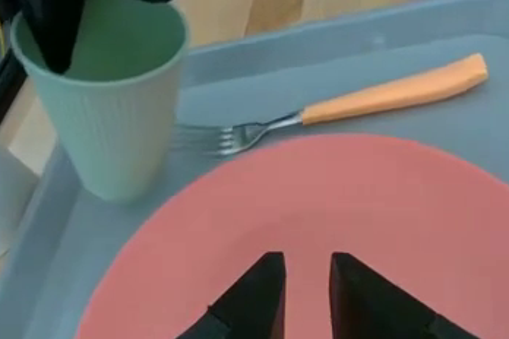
Q: What distance along the pointing axis separates the jaws from the orange-handled fork? Tell me briefly.
A: 197 mm.
Q: Report the orange-handled fork's offset above or below the gripper's aim line in the end effector's frame. Tell me briefly.
A: 10 mm up.
Q: Which gripper-frame move puts the fingers right at the pale mint-green cup? Answer in a sentence.
A: It's 75 mm to the left, 24 mm up and 120 mm forward.
Q: How far do the fingertips need to slide left or right to match up with the orange-handled fork? Tell me briefly.
A: About 59 mm to the right.
